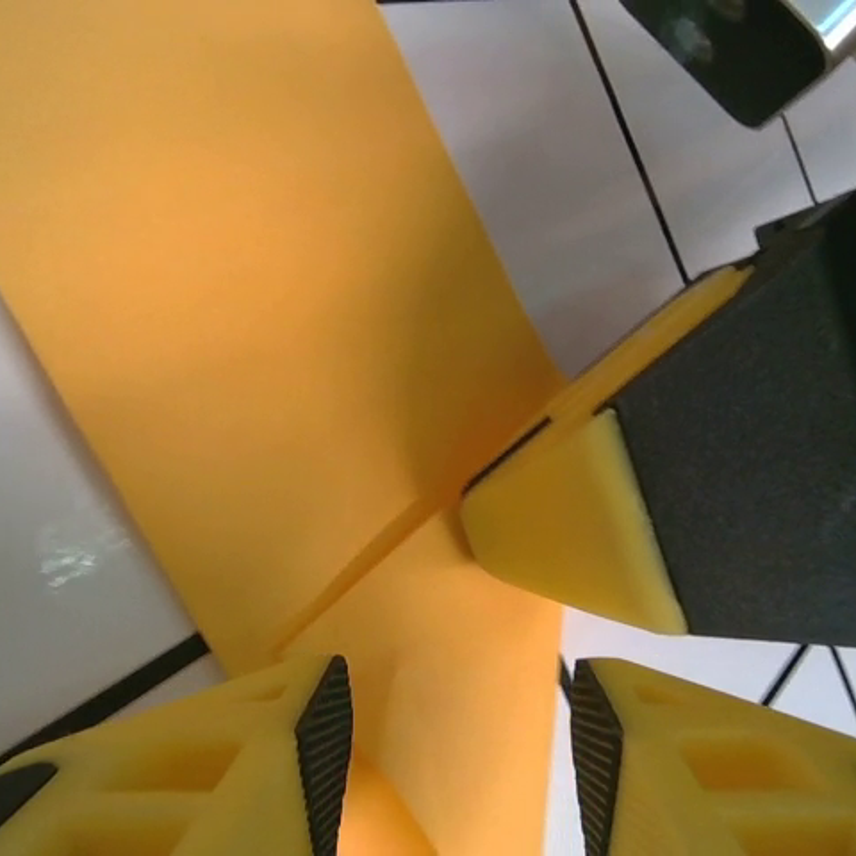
### Find the gripper-frame vertical offset from the pointing axis to the paper at (243,268). Give it in millimetres.
Up: 43 mm.

### What's the left-right separation from the fingertips to the paper at (243,268) (millimetres)?
Left: 38 mm.

### How far does the TCP still need to travel forward to reach the level of the paper at (243,268) (millimetres)?
54 mm.

